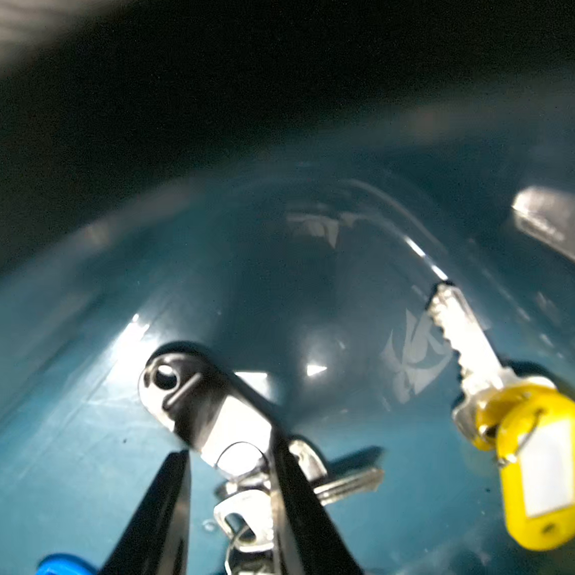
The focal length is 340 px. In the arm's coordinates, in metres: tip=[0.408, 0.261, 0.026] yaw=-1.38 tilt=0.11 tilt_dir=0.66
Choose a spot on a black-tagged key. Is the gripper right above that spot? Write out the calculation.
Black-tagged key: pixel (189, 393)
Where the gripper would land: (244, 448)
Offset right in the image ≈ -0.015 m
Offset up in the image ≈ 0.016 m
Image right, in the arm's axes = (cos(yaw), sin(yaw)) = (cos(-1.38), sin(-1.38)) = (0.190, -0.982)
Image up, in the arm's axes = (-sin(yaw), cos(yaw)) = (0.982, 0.190)
Move = offset right × image right + offset up × image up = -0.015 × (0.190, -0.982) + 0.016 × (0.982, 0.190) = (0.013, 0.018) m
New position = tip + move = (0.408, 0.261) + (0.013, 0.018) = (0.421, 0.279) m
Distance to move = √(0.013² + 0.018²) = 0.022 m
Lined up (within 0.02 m)? 0.022 ≥ 0.02, so no
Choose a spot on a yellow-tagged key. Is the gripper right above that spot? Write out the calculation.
Yellow-tagged key: pixel (536, 467)
Where the gripper would land: (244, 448)
Offset right in the image ≈ 0.080 m
Offset up in the image ≈ 0.003 m
Image right, in the arm's axes = (cos(yaw), sin(yaw)) = (cos(-1.38), sin(-1.38)) = (0.190, -0.982)
Image up, in the arm's axes = (-sin(yaw), cos(yaw)) = (0.982, 0.190)
Move = offset right × image right + offset up × image up = 0.080 × (0.190, -0.982) + 0.003 × (0.982, 0.190) = (0.018, -0.078) m
New position = tip + move = (0.408, 0.261) + (0.018, -0.078) = (0.426, 0.183) m
Distance to move = √(0.018² + (-0.078)²) = 0.080 m
Lined up (within 0.02 m)? 0.080 ≥ 0.02, so no
